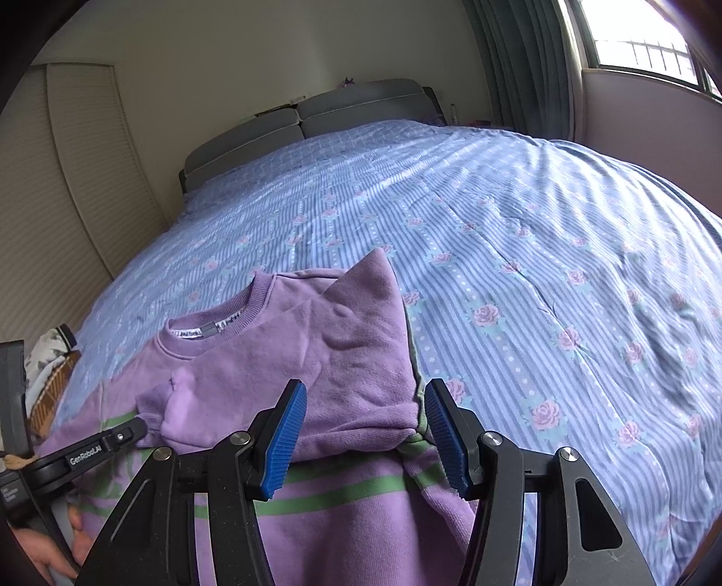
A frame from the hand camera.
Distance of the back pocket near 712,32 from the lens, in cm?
I can't spot any back pocket.
